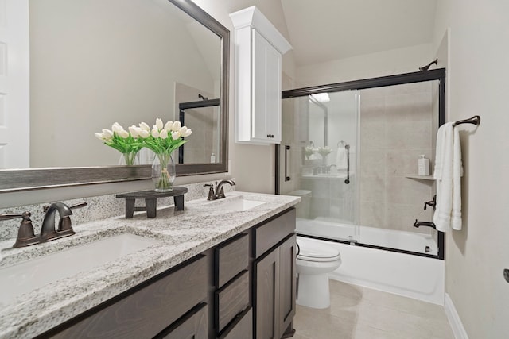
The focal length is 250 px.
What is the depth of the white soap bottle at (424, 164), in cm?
278.9
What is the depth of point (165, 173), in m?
1.256
